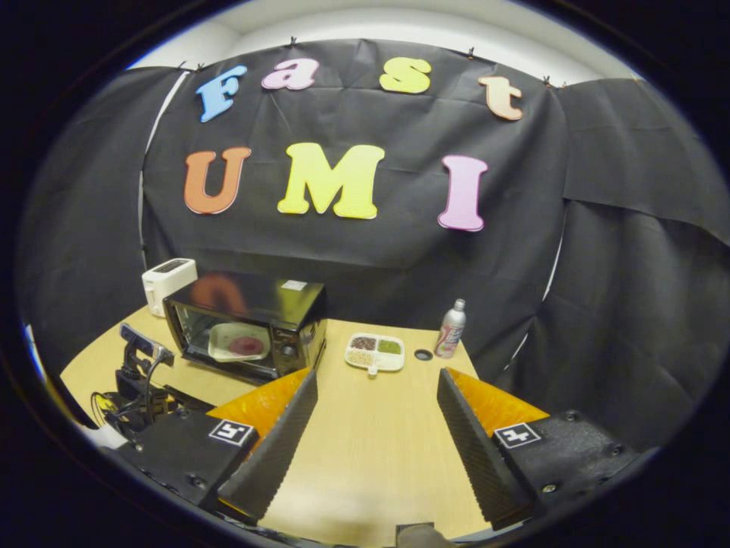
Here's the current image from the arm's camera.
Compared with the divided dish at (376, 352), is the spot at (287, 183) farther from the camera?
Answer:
yes
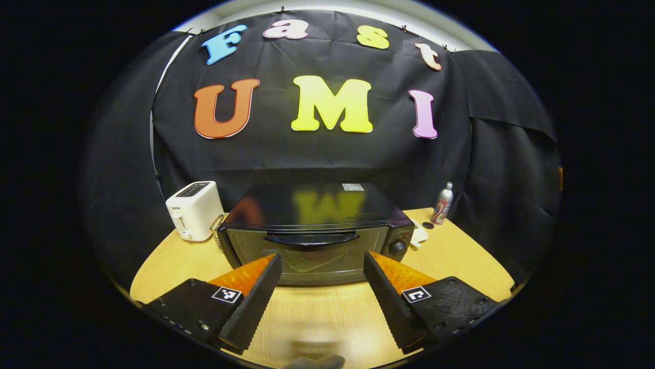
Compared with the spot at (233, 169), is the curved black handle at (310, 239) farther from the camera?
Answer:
no
